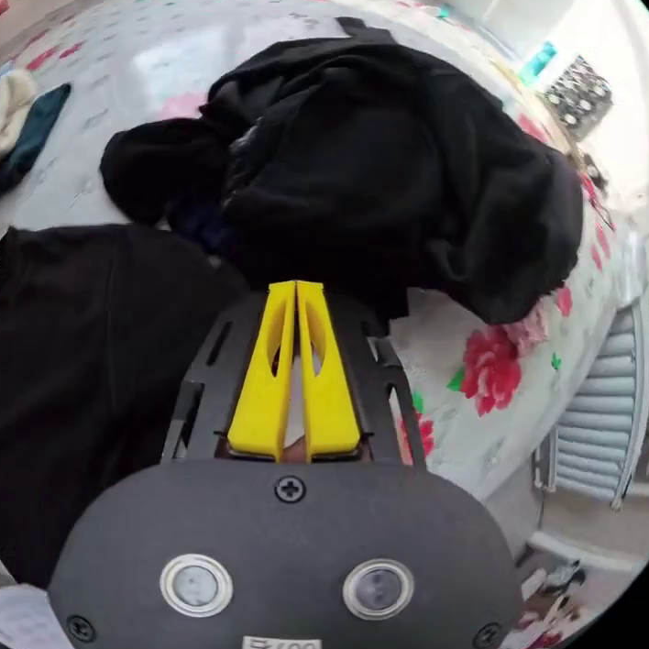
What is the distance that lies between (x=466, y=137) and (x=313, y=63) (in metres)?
0.203

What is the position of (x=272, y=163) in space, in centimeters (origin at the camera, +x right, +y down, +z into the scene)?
(-4.2, -14.0, 19.3)

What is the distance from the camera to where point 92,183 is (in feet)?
0.712

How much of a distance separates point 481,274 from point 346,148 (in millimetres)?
169

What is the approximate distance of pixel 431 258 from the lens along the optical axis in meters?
0.223

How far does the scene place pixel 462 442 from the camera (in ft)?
1.051

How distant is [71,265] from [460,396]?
513 millimetres

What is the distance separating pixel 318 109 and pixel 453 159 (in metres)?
0.149

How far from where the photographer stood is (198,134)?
188mm

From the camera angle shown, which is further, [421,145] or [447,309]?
[447,309]

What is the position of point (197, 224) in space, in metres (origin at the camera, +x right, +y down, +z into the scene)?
(-0.131, -0.103, 0.230)

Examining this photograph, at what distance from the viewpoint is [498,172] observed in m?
0.220

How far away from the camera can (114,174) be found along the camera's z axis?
0.631 ft

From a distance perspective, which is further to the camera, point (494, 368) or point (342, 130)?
point (494, 368)

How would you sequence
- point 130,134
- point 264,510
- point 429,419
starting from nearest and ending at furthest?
1. point 264,510
2. point 130,134
3. point 429,419

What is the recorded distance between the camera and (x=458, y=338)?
325mm

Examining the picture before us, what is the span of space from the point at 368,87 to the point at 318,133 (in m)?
0.092

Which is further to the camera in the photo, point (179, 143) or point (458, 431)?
point (458, 431)

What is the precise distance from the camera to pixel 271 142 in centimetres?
18.9

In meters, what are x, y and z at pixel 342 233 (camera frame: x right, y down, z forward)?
(0.016, -0.072, 0.196)

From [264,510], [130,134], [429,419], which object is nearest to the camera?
[264,510]

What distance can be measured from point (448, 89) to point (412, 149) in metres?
0.114

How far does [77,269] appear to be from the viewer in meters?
0.196
